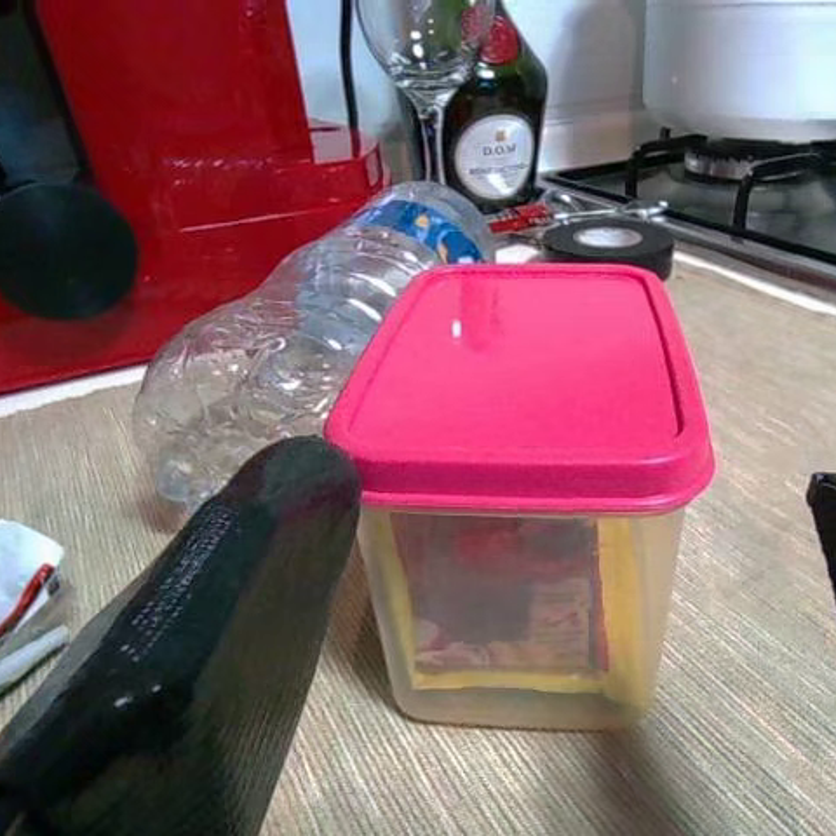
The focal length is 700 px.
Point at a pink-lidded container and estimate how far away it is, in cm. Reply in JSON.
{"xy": [526, 497], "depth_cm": 11.3}
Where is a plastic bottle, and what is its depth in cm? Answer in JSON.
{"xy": [293, 340], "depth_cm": 18.7}
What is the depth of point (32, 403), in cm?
28.0
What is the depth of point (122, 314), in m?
0.294
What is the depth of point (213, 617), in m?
0.061
